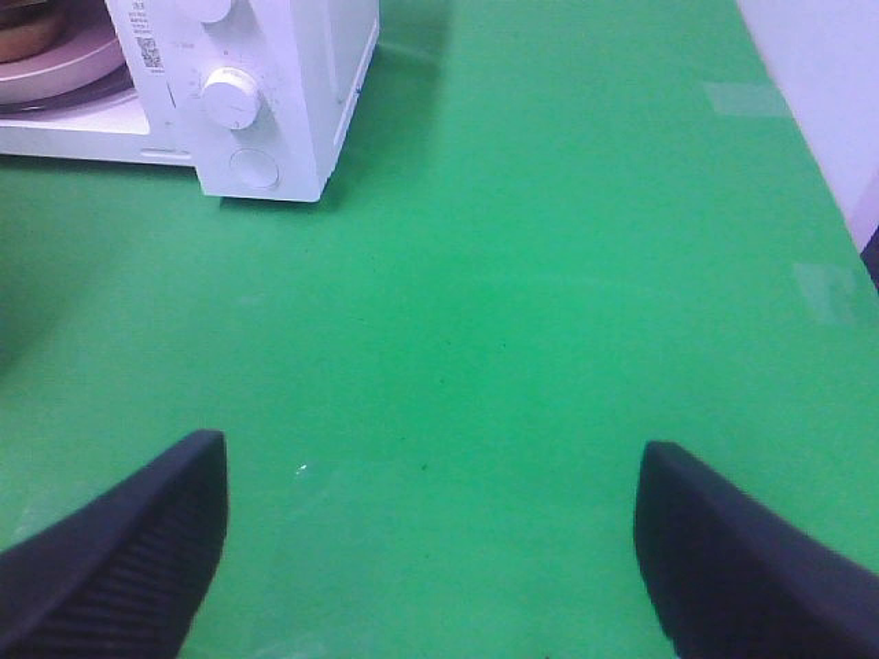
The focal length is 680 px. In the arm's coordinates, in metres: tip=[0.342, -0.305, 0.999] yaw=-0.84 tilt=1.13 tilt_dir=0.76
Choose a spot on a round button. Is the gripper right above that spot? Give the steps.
Round button: pixel (230, 95)
Going straight down, the gripper lands: below the picture
Offset right in the picture ≈ -0.134 m
Offset up in the picture ≈ 0.345 m
Picture right, in the arm's axes = (cos(yaw), sin(yaw)) = (cos(-0.84), sin(-0.84)) = (0.667, -0.745)
Picture up, in the arm's axes = (-sin(yaw), cos(yaw)) = (0.745, 0.667)
Move = offset right × picture right + offset up × picture up = -0.134 × (0.667, -0.745) + 0.345 × (0.745, 0.667) = (0.168, 0.330) m
Target = tip + move = (0.342, -0.305) + (0.168, 0.330) = (0.510, 0.025) m
Length of the move = √(0.168² + 0.330²) = 0.370 m
Lined up (within 0.02 m)? 0.370 ≥ 0.02, so no
